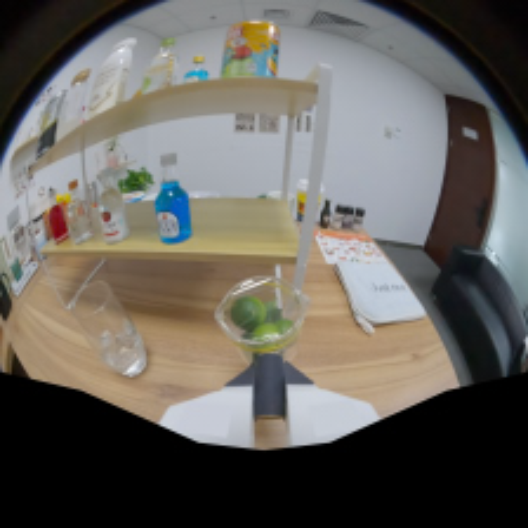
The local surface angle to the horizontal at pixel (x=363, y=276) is 2°.
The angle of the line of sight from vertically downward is 55°.
